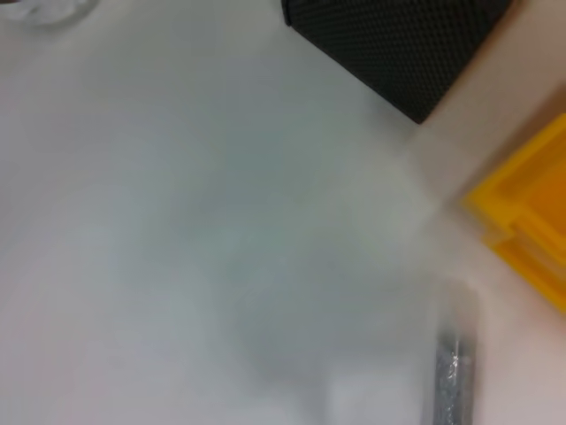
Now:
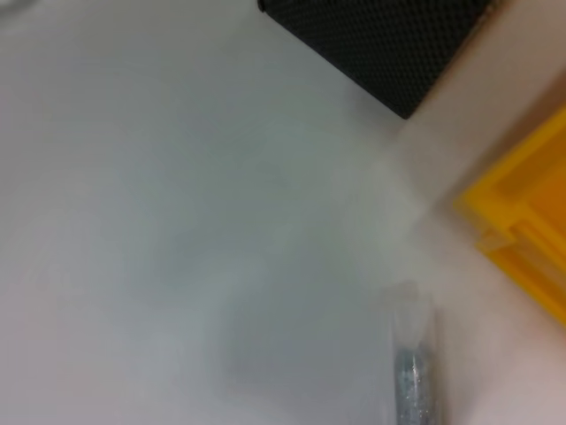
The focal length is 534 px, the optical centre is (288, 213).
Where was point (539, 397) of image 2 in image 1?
[538, 380]
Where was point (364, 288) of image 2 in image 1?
[379, 278]
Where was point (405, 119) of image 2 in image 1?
[419, 124]
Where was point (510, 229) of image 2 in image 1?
[510, 225]
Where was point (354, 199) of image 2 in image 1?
[370, 197]
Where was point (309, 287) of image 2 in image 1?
[328, 277]
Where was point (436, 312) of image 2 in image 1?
[445, 301]
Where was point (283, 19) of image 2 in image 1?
[307, 33]
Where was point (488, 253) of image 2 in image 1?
[492, 247]
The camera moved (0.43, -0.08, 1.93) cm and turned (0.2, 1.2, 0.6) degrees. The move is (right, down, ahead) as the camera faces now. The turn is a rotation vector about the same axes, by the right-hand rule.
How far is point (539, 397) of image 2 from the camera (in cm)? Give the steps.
In image 1: (538, 380)
Lens distortion: small
Without the rotation = (538, 380) rotated by (-0.2, -1.2, -0.6) degrees = (526, 378)
Shift in y = 378 - 397 = -19 px
Pixels from centre = 378 - 213 = 165 px
Depth = (focal length * move down - pixels from centre * move ahead) / shift = (534 * (-0.08) - 165 * 1.93) / (-19) = (-42.72 - 318.45) / (-19) = -361.17 / (-19) = 19.0 cm
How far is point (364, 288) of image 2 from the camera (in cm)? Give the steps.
In image 1: (379, 278)
Lens distortion: small
Without the rotation = (379, 278) rotated by (-0.2, -1.2, -0.6) degrees = (368, 279)
Shift in y = 279 - 288 = -9 px, too small to triangulate
Depth by eye: about 19.5 cm
